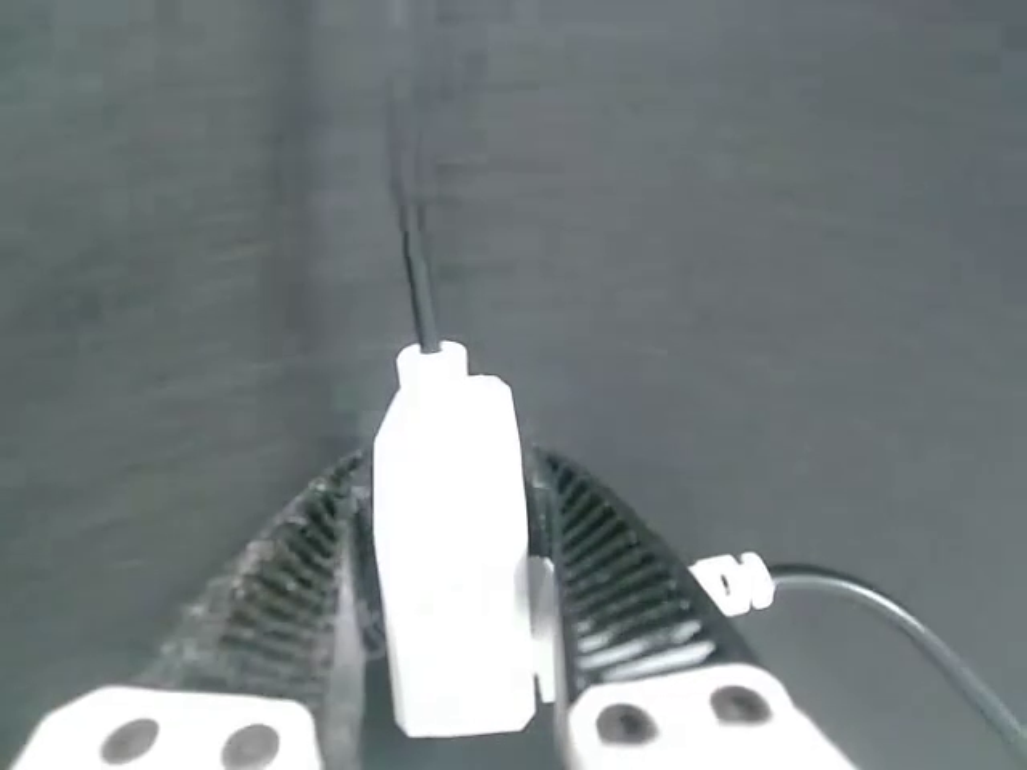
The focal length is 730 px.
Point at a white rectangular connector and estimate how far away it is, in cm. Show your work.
Pixel: (451, 531)
Edges: (442, 344), (459, 735)
Apparent span = √((459 - 442)² + (735 - 344)²) = 391 px
Actual span ≈ 6.6 cm
Distance from the camera = focal length × actual span / apparent span = 730 × 6.6 / 391 = 12.3 cm
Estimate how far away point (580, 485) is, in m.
0.119
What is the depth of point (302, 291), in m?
0.140
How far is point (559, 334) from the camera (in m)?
0.161
